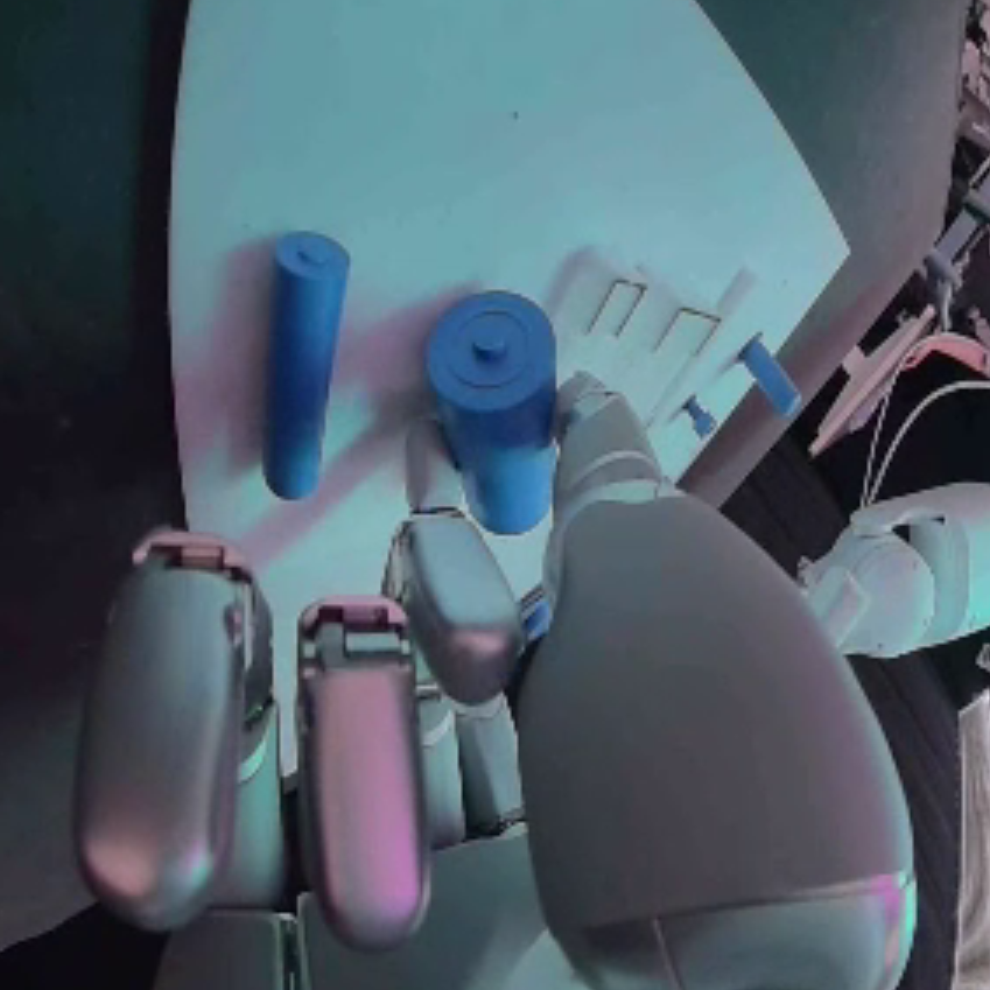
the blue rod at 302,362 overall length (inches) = 1.9
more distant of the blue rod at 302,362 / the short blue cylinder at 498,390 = short blue cylinder
